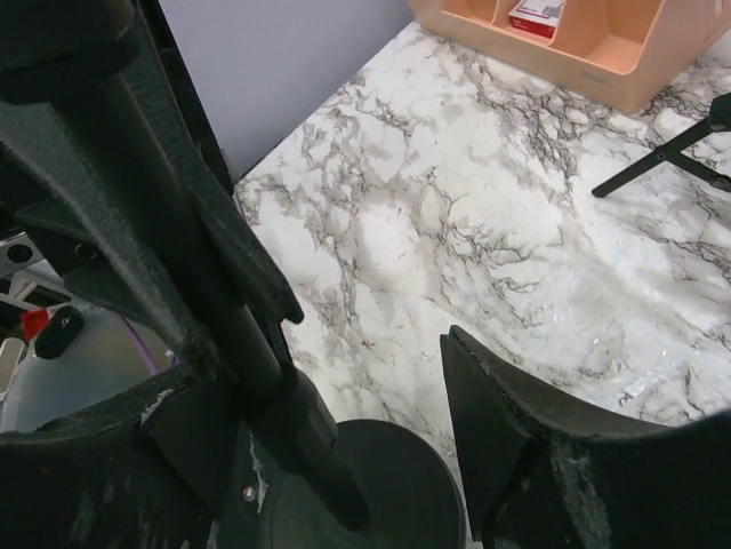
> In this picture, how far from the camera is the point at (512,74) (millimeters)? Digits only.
440
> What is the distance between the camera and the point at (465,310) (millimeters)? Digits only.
354
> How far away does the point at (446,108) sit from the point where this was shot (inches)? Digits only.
18.6
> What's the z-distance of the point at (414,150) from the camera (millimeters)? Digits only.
471
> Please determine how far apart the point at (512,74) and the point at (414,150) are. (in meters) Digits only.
0.120
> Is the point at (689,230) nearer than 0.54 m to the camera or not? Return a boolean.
true
